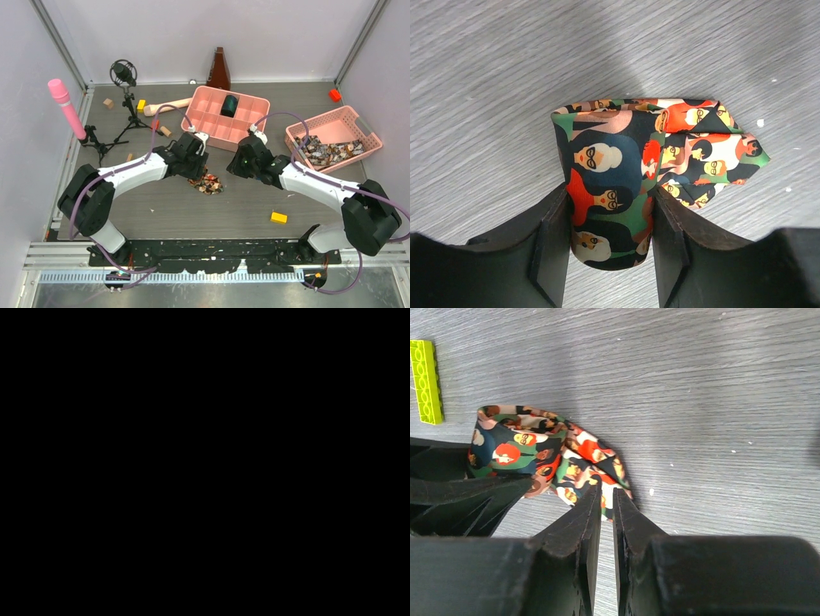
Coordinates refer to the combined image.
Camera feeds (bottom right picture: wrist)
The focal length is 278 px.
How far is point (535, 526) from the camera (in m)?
0.311
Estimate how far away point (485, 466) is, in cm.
20.2
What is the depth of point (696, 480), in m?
0.205
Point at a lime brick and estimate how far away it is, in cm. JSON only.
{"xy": [425, 381], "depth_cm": 32.6}
